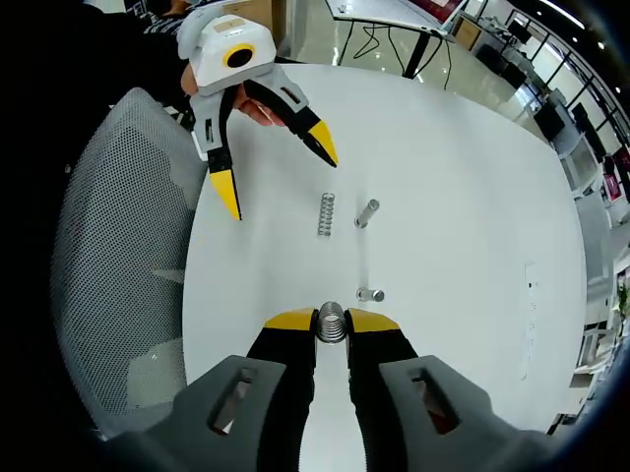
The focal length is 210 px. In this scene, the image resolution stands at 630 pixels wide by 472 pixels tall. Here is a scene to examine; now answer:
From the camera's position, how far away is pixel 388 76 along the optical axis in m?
0.388

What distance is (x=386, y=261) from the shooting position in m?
0.250

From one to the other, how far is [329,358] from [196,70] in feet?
1.015

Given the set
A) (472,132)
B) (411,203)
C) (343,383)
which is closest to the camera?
(343,383)

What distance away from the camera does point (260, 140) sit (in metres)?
0.299

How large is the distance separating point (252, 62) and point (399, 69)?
6.683 feet

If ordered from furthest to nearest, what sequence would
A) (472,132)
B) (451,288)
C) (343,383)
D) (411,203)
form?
1. (472,132)
2. (411,203)
3. (451,288)
4. (343,383)

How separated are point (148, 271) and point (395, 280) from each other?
0.316 meters

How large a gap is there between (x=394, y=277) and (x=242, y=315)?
0.186 meters

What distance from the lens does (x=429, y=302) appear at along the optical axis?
0.771 feet

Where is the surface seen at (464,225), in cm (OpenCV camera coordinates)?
(22.9, -0.4, 28.2)

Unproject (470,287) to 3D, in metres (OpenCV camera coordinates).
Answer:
(0.221, 0.089, 0.246)

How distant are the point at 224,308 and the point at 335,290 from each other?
0.430ft

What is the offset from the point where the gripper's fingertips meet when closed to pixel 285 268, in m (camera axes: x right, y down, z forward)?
(-0.046, -0.015, 0.110)

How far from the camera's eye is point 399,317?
0.740 ft

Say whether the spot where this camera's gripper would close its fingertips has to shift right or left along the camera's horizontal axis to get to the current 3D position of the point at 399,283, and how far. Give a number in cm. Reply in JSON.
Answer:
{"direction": "right", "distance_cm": 9.1}

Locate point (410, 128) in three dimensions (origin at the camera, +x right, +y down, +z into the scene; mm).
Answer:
(168, -189, 338)

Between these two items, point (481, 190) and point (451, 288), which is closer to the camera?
point (451, 288)

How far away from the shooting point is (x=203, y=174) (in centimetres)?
27.9

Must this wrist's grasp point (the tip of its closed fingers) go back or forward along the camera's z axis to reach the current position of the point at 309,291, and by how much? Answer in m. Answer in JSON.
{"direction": "forward", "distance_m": 0.103}

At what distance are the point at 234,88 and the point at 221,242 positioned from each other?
7.04 inches

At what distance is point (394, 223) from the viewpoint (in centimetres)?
26.9

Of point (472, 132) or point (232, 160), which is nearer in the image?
point (232, 160)

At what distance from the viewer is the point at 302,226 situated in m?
0.256

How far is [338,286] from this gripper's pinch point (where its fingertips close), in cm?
10.9

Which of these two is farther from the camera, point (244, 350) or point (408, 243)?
point (408, 243)

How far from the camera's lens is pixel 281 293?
0.225 meters
